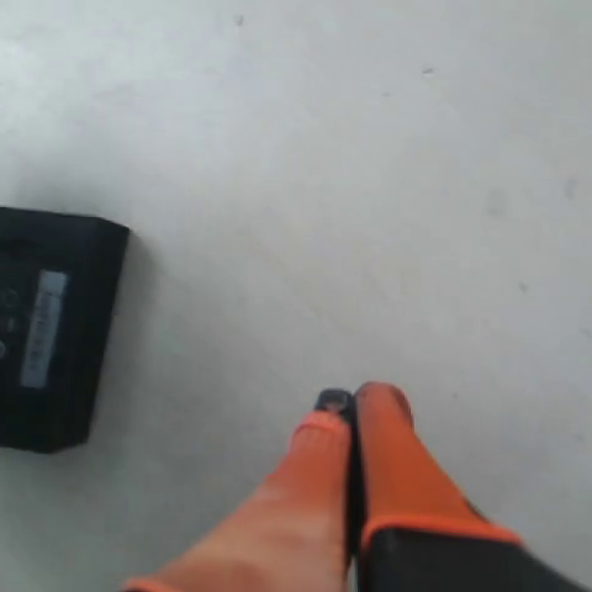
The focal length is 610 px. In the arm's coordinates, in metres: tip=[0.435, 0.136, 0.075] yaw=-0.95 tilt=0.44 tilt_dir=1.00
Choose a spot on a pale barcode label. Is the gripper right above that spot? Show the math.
Pale barcode label: pixel (53, 283)
Going straight down, the gripper lands at: (400, 377)
Gap right in the picture: about -0.112 m
Gap up in the picture: about 0.031 m
Picture right, in the arm's axes = (cos(yaw), sin(yaw)) = (cos(-0.95), sin(-0.95)) = (0.582, -0.813)
Picture up, in the arm's axes = (-sin(yaw), cos(yaw)) = (0.813, 0.582)
Move = gap right * picture right + gap up * picture up = -0.112 * (0.582, -0.813) + 0.031 * (0.813, 0.582) = (-0.040, 0.109) m
Target = tip + move = (0.435, 0.136) + (-0.040, 0.109) = (0.395, 0.245) m
Distance to move = sqrt((-0.040)^2 + 0.109^2) = 0.116 m
Lined up (within 0.02 m)? 0.116 >= 0.02, so no
